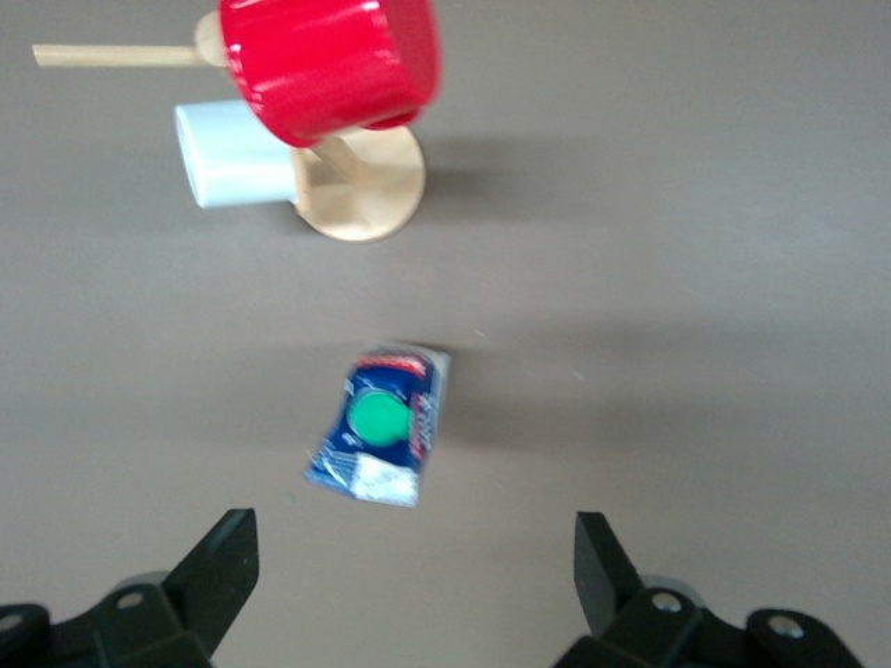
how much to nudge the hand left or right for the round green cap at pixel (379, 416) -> 3 cm to the left or so.
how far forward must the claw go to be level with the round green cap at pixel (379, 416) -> 16 cm forward.
